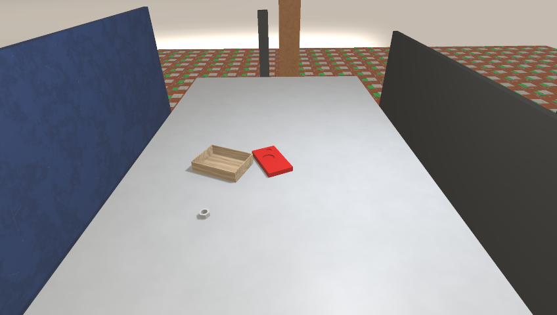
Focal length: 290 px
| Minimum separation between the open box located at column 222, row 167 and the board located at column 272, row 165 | 11 mm |
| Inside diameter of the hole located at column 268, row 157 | 32 mm |
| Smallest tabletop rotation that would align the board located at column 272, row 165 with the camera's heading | 25 deg |
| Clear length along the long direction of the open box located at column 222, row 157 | 118 mm |
